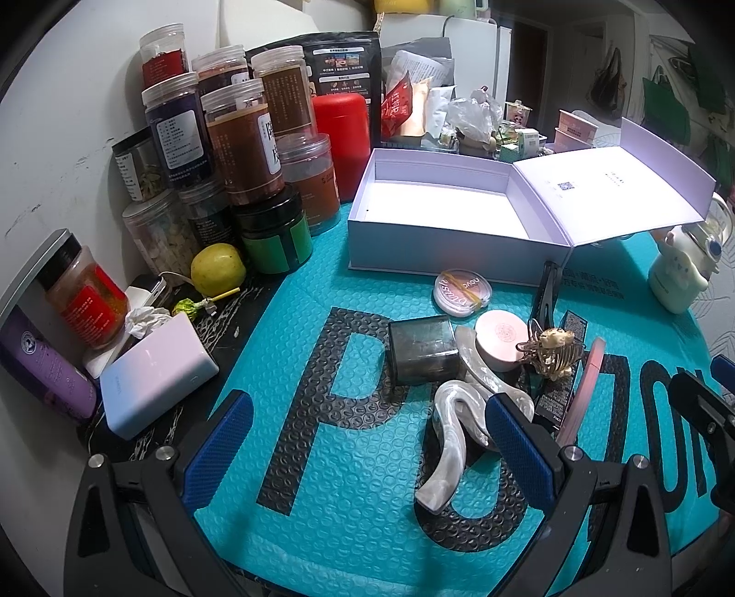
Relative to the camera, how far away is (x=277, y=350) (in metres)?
0.223

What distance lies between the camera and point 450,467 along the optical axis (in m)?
0.129

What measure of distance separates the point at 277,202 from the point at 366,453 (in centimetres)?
22.1

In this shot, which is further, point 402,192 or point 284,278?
point 402,192

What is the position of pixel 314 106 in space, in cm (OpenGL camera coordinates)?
(-6.2, 24.9, -27.4)

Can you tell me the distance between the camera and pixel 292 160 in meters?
0.257

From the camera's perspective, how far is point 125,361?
0.591 feet

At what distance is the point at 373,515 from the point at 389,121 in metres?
0.545

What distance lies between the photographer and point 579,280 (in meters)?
0.265

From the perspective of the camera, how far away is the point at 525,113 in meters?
0.618

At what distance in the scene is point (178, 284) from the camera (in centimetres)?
28.2

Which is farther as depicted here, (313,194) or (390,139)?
(390,139)

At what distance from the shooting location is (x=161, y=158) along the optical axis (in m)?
0.188

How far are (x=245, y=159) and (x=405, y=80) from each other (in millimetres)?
410

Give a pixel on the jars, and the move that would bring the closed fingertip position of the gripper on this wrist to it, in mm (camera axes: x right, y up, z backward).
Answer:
(238, 137), offset (-107, 181, -58)

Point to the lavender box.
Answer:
(441, 220)

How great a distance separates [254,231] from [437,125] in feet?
1.321

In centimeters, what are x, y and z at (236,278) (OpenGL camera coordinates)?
(-12.5, 3.1, -25.3)

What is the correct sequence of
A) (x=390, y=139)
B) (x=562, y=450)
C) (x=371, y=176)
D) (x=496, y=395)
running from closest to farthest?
(x=562, y=450) → (x=496, y=395) → (x=371, y=176) → (x=390, y=139)
